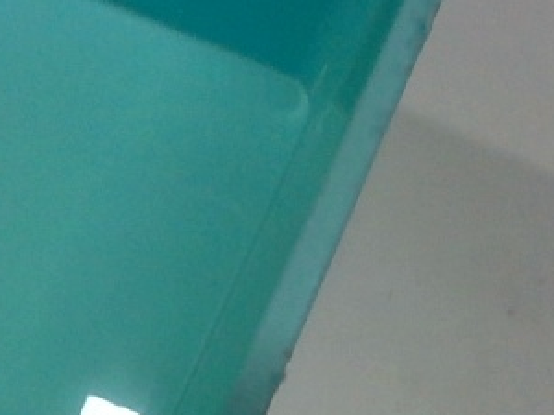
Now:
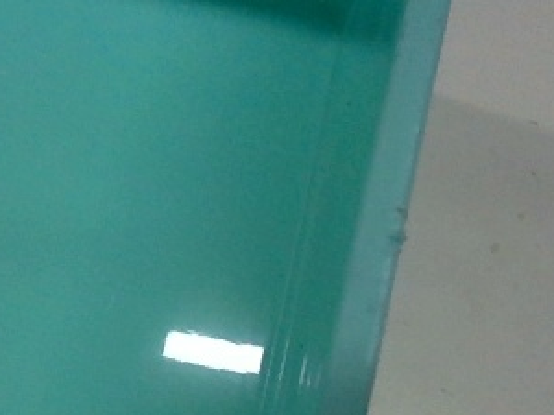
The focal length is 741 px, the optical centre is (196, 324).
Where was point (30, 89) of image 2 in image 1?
[34, 122]
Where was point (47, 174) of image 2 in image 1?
[41, 210]
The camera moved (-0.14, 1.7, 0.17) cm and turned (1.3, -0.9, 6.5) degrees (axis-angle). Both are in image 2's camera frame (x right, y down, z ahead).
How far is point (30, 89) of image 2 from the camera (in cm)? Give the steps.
In image 1: (34, 122)
Lens distortion: small
Without the rotation = (34, 122) rotated by (-1.3, 0.9, -6.5) degrees = (26, 159)
Parallax in y = 159 - 89 = 70 px
Pixels from centre = 159 - 324 = -165 px
Depth = (focal length * move down - pixels from centre * move ahead) / parallax = (741 * 1.7 - (-165) * 0.17) / 70 = (1259.7 - (-28.05)) / 70 = 1287.75 / 70 = 18.4 cm
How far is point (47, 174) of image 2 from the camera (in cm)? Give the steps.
In image 1: (41, 210)
Lens distortion: small
Without the rotation = (41, 210) rotated by (-1.3, 0.9, -6.5) degrees = (43, 245)
Parallax in y = 245 - 174 = 71 px
Pixels from centre = 245 - 324 = -79 px
Depth = (focal length * move down - pixels from centre * move ahead) / parallax = (741 * 1.7 - (-79) * 0.17) / 71 = (1259.7 - (-13.43)) / 71 = 1273.13 / 71 = 17.9 cm
